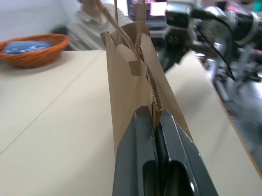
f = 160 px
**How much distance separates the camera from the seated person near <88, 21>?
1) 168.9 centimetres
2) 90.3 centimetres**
2

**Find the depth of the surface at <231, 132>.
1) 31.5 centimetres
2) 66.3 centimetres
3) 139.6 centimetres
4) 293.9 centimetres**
1

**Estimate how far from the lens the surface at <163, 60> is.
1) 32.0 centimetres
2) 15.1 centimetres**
1

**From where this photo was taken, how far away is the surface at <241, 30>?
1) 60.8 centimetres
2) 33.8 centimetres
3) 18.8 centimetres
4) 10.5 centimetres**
2

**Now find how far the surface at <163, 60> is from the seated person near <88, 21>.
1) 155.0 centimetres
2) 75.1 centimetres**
2

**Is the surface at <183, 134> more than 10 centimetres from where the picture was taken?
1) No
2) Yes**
1

